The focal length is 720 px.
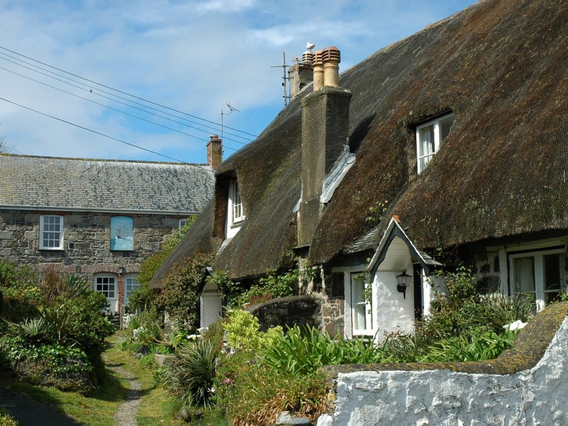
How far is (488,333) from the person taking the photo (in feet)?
24.7

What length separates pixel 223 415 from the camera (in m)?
10.6

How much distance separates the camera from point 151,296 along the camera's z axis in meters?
25.6

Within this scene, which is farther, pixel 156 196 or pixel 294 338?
pixel 156 196

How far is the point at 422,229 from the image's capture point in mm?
9208

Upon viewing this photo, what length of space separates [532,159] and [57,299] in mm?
13108

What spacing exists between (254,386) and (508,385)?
3010 millimetres

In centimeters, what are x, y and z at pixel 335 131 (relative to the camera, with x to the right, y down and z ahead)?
(94, -148, 1319)

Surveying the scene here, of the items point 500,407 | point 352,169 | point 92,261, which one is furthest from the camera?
point 92,261

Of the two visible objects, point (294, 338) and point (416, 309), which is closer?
point (294, 338)

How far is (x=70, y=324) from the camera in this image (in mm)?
13961

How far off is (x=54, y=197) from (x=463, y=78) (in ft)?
77.9

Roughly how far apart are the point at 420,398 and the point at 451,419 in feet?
1.18

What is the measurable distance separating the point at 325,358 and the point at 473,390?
1.97 meters

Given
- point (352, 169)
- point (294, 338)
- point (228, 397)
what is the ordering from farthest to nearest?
1. point (352, 169)
2. point (228, 397)
3. point (294, 338)

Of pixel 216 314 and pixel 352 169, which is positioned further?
pixel 216 314

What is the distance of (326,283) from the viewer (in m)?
12.3

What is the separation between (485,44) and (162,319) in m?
13.9

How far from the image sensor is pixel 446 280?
9236 mm

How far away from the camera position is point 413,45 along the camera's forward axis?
649 inches

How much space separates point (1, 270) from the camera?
22.6 m

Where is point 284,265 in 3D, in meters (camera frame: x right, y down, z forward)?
(0.01, 0.96, 13.27)

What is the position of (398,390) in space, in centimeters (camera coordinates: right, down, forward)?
(98, 151, 621)
